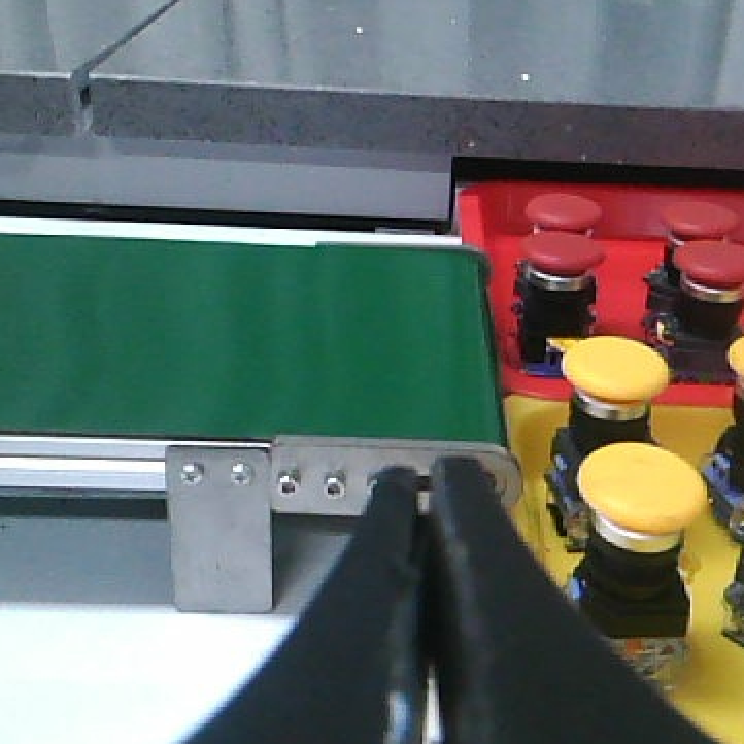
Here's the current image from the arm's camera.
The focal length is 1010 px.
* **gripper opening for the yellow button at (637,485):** 36 mm
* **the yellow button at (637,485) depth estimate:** 304 mm
